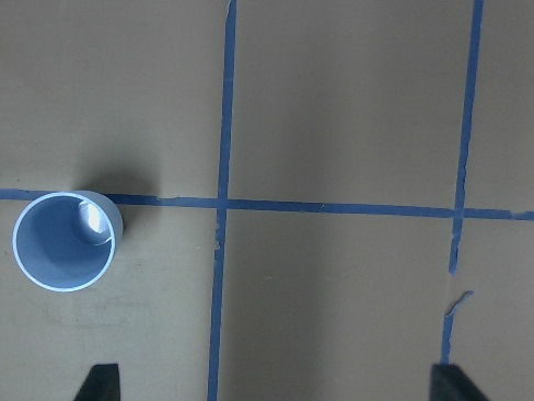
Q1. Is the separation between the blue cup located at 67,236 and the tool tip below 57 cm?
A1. yes

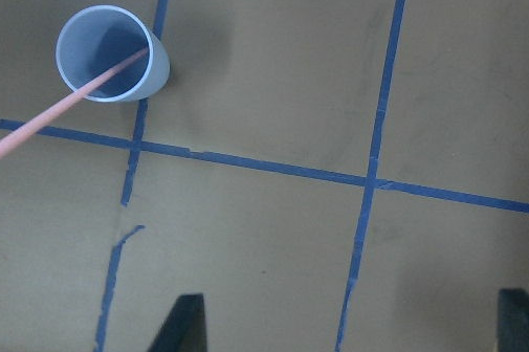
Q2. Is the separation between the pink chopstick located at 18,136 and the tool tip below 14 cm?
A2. no

